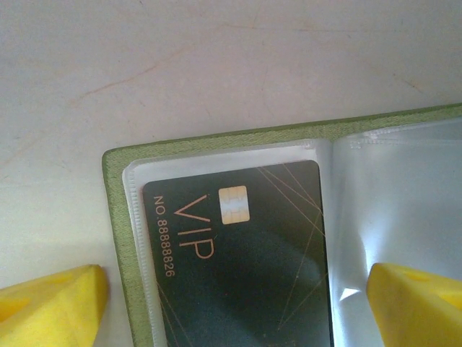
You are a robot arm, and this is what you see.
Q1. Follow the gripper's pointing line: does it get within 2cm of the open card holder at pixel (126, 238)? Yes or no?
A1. No

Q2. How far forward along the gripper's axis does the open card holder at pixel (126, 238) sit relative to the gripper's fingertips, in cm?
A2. 0.6

